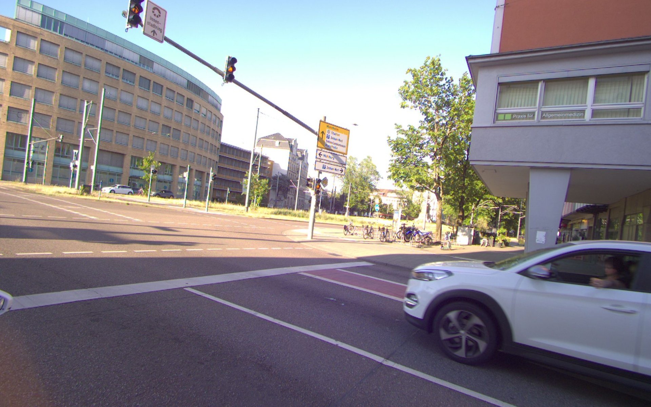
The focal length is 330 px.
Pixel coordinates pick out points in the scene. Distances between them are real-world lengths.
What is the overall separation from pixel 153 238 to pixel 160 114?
63.7 metres

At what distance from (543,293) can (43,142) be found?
237 ft

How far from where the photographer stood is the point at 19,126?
48.8m

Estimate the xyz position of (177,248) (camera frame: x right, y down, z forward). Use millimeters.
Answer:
(-4037, 943, 9056)

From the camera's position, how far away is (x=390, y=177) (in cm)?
2571

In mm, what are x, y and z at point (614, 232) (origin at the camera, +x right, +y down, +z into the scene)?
(16937, 1147, 19737)

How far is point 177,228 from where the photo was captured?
1386 cm

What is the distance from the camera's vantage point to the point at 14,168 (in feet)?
162

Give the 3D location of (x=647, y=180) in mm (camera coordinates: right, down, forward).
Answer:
(11981, -1144, 12502)

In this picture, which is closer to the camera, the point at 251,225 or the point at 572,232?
the point at 251,225

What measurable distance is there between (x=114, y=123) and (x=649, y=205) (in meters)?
68.2

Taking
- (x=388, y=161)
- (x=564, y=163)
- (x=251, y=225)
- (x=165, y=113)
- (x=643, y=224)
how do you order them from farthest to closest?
(x=165, y=113)
(x=388, y=161)
(x=251, y=225)
(x=643, y=224)
(x=564, y=163)

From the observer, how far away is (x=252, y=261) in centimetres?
881

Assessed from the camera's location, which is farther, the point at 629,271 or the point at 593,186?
the point at 593,186

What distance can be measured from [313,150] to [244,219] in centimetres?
1117

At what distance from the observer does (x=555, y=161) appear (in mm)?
12109

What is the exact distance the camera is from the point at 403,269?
11.9 meters

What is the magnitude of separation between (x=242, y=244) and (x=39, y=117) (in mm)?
57674

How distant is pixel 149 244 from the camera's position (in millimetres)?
9184

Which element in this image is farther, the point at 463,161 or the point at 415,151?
the point at 463,161

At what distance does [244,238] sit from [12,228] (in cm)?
712

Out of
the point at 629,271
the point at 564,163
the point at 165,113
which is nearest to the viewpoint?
the point at 629,271

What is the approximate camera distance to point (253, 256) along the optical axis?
32.1 ft
